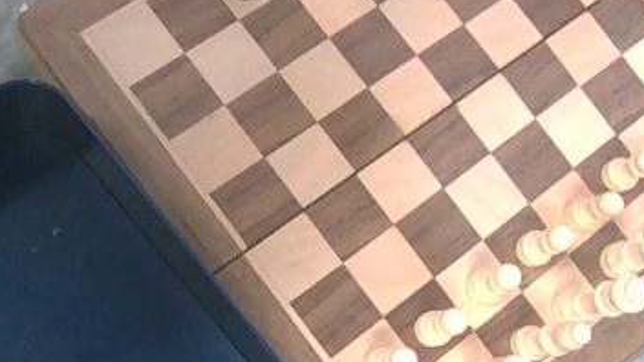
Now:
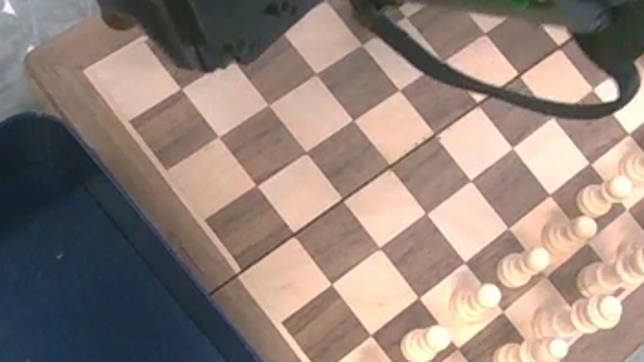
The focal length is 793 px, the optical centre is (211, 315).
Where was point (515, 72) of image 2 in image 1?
[539, 36]
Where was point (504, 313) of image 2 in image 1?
[522, 294]
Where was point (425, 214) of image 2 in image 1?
[442, 188]
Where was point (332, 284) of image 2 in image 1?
[343, 262]
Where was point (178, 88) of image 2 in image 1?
[181, 52]
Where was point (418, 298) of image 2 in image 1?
[432, 278]
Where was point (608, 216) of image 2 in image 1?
[634, 191]
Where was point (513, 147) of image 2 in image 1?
[535, 116]
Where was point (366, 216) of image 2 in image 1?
[380, 190]
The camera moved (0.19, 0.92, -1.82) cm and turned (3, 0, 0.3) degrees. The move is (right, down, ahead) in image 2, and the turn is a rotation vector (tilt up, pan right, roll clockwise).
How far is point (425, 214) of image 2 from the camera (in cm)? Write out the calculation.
In image 1: (442, 188)
Lens distortion: small
Without the rotation = (442, 188) rotated by (-3, 0, -0.3) degrees = (440, 229)
Disparity in x = 440 − 425 = 15 px
Pixels from centre = 440 − 211 = 229 px
Depth = (focal length × move right − pixels from centre × move ahead) ÷ disparity = (793 × 0.19 − 229 × (-1.82)) ÷ 15 = (150.67 − (-416.78)) ÷ 15 = 567.45 ÷ 15 = 37.8 cm
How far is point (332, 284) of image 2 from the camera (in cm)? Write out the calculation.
In image 1: (343, 262)
Lens distortion: small
Without the rotation = (343, 262) rotated by (-3, 0, -0.3) degrees = (343, 303)
Disparity in y = 303 − 284 = 19 px
Pixels from centre = 303 − 315 = -12 px
Depth = (focal length × move down − pixels from centre × move ahead) ÷ disparity = (793 × 0.92 − (-12) × (-1.82)) ÷ 19 = (729.56 − 21.84) ÷ 19 = 707.72 ÷ 19 = 37.2 cm
